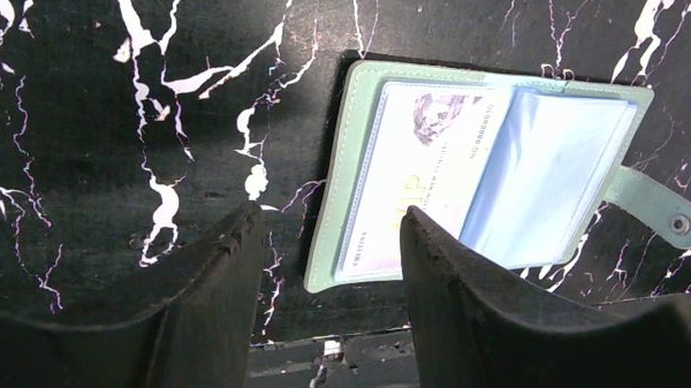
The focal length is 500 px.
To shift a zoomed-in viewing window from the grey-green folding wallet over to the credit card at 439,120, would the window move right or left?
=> left
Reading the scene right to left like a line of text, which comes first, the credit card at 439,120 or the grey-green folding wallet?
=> the grey-green folding wallet
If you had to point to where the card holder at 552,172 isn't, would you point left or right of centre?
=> left
